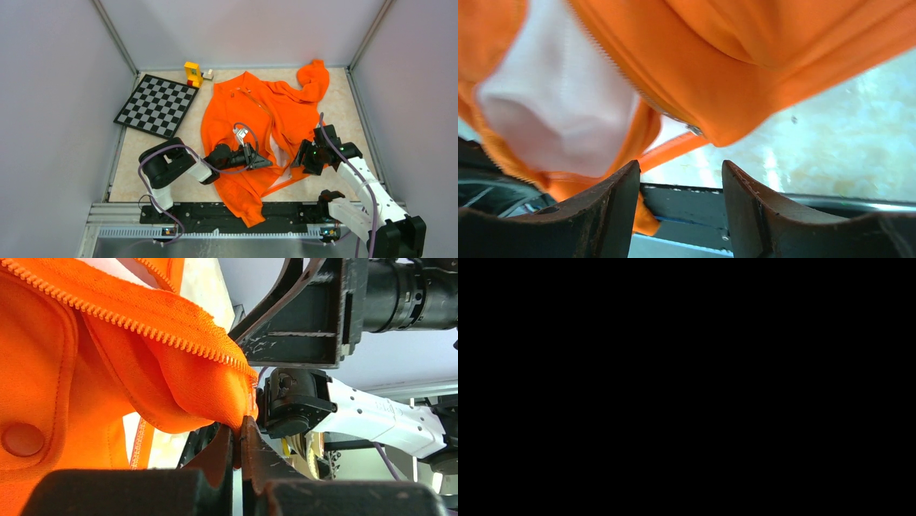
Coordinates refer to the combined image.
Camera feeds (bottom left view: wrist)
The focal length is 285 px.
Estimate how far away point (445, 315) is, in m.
0.236
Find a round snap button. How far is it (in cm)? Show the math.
Location: (22, 440)
Edge pixels: (17, 456), (28, 424)
Size in the image = sqrt((28 - 17)^2 + (456 - 424)^2) = 34 px
Real size: about 1.5 cm
Distance = focal length * real size / size in the image = 285 * 1.5 / 34 = 12.6 cm
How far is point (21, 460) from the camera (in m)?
0.121
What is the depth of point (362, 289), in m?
0.206
